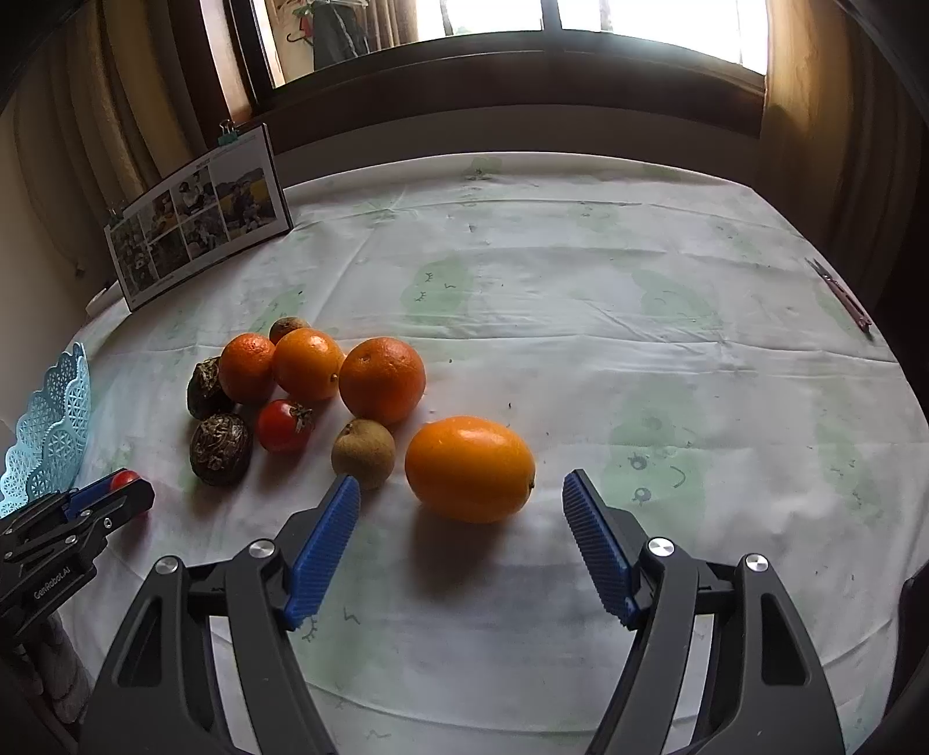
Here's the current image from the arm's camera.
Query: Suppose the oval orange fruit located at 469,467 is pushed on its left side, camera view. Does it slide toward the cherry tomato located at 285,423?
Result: no
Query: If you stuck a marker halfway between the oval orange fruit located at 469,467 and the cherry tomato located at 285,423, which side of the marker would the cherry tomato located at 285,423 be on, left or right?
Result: left
